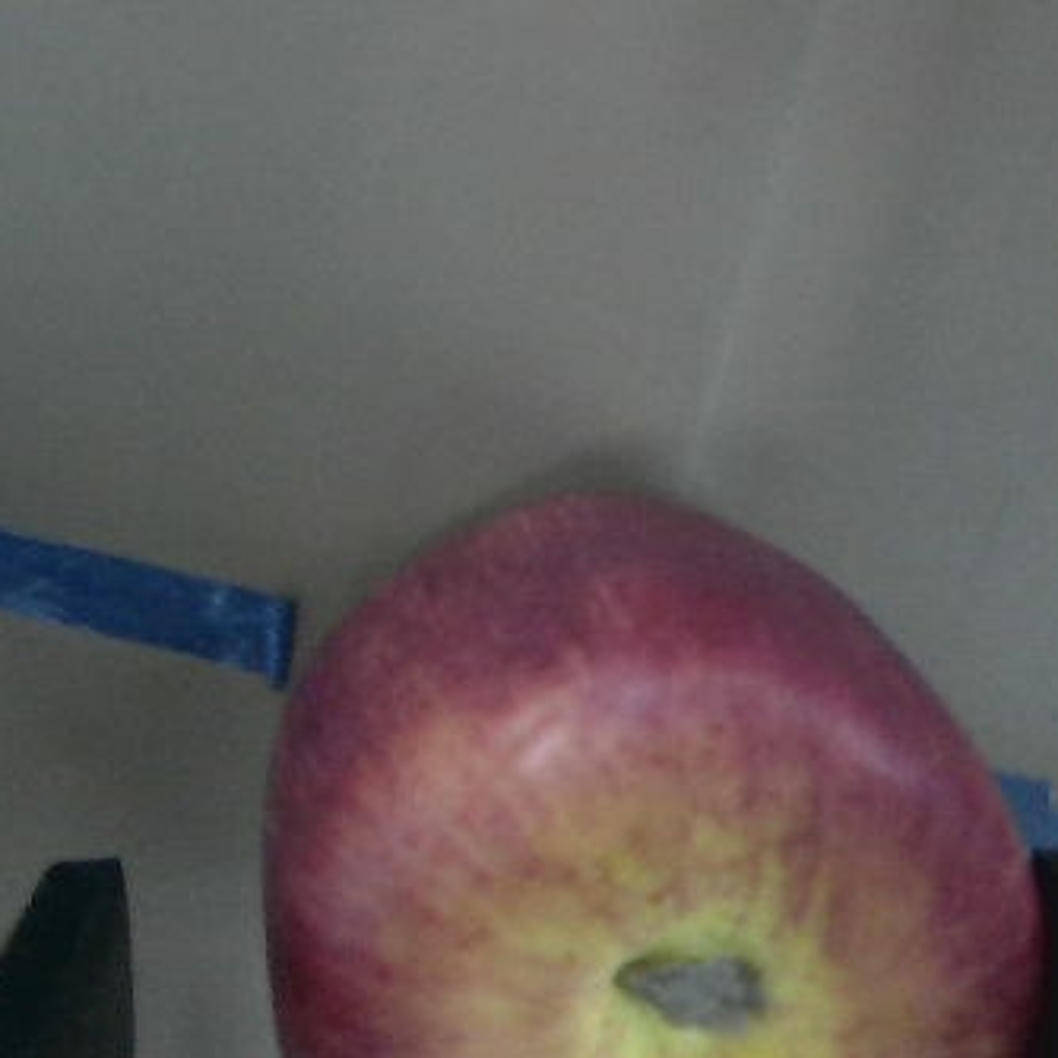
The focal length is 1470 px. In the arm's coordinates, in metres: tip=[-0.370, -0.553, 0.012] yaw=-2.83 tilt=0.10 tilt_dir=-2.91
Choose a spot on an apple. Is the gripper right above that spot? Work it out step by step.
Apple: at (638, 837)
Spot straight below the gripper: (566, 887)
Offset right in the picture ≈ 0.002 m
Offset up in the picture ≈ 0.018 m
Picture right, in the arm's axes = (cos(yaw), sin(yaw)) = (cos(-2.83), sin(-2.83)) = (-0.952, -0.307)
Picture up, in the arm's axes = (-sin(yaw), cos(yaw)) = (0.307, -0.952)
Move = offset right * picture right + offset up * picture up = 0.002 * (-0.952, -0.307) + 0.018 * (0.307, -0.952) = (0.004, -0.018) m
Goal = tip + move = (-0.370, -0.553) + (0.004, -0.018) = (-0.366, -0.571) m
Length of the move = sqrt(0.004^2 + (-0.018)^2) = 0.018 m
Lined up (within 0.02 m)? 0.018 < 0.02, so yes
